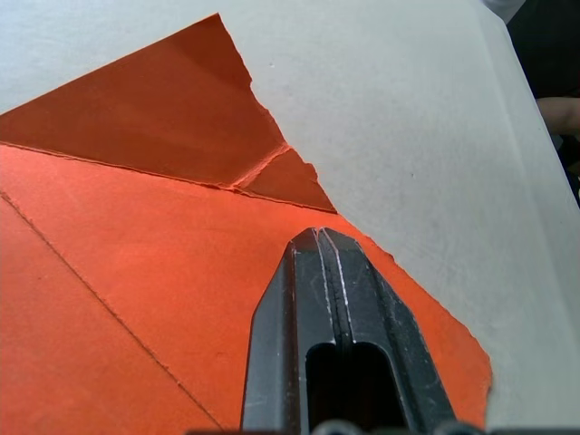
Prompt: Give the pixel coordinates of the creased paper.
Response: (109, 271)

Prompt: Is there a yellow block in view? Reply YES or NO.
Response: NO

